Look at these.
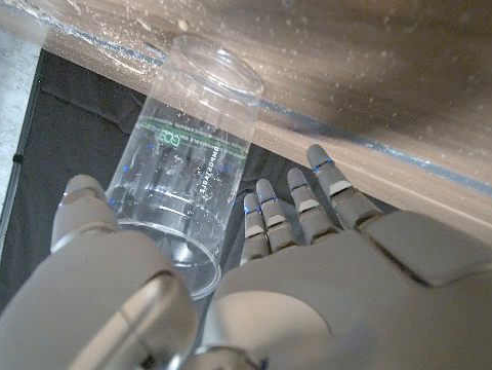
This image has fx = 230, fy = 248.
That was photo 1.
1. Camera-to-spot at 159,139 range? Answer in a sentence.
I'd estimate 11.6 cm.
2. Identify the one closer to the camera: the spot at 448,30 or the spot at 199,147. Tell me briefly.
The spot at 448,30, I think.
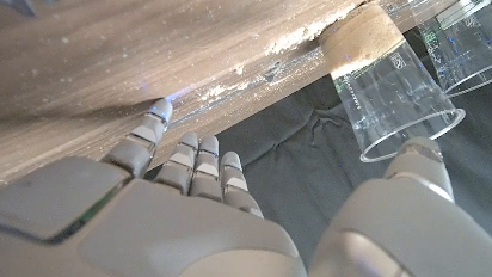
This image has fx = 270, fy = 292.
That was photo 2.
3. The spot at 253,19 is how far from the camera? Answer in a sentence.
It's about 15.4 cm away.
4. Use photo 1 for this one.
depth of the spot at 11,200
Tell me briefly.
76.1 cm, roughly.
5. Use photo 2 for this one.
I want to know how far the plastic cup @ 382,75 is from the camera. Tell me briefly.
Maybe 24.1 cm.
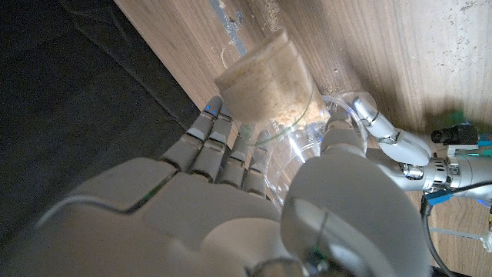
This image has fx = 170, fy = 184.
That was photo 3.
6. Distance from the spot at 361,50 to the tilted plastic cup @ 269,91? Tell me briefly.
About 24.4 cm apart.
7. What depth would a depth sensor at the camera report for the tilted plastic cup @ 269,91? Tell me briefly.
9.8 cm, roughly.
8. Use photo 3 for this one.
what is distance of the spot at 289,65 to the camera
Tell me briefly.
Looks like 9.6 cm.
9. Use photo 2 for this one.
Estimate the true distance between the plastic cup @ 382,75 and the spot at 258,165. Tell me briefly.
Just about 35.9 cm.
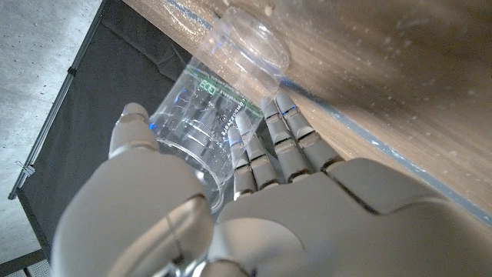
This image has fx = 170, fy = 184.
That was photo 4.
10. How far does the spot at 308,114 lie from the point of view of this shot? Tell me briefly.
20.5 cm from the camera.
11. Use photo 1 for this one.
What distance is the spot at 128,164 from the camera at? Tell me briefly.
Depth: 11.8 cm.
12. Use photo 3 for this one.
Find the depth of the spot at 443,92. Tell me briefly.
24.2 cm.
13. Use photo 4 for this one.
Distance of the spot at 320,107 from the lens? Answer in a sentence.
The depth is 16.3 cm.
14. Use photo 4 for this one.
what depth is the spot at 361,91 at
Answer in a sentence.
The spot at 361,91 sits about 10.1 cm away.
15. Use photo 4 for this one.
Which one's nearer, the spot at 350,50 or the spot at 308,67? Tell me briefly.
the spot at 350,50
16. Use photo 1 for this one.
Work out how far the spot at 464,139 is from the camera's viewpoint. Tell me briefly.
About 9.5 cm.
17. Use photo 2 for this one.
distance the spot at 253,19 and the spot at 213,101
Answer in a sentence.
It's about 13.9 cm.
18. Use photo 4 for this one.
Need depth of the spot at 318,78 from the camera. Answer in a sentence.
The depth is 12.3 cm.
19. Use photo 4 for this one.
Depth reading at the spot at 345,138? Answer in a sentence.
The spot at 345,138 sits about 18.6 cm away.
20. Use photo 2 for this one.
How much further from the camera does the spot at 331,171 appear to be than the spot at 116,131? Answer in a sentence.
The gap is 38.8 cm.
